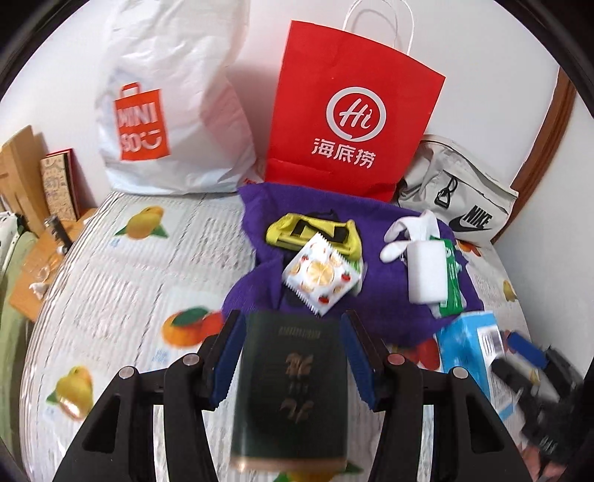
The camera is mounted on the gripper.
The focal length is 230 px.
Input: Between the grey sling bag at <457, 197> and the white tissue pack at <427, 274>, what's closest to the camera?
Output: white tissue pack
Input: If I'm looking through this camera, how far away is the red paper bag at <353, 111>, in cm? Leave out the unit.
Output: 25.9
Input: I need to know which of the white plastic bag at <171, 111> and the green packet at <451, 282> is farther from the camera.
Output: green packet
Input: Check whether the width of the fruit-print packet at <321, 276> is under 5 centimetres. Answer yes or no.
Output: no
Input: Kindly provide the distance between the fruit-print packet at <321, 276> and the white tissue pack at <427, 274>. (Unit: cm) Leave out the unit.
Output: 14.1
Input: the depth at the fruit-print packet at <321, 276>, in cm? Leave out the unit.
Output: 23.2
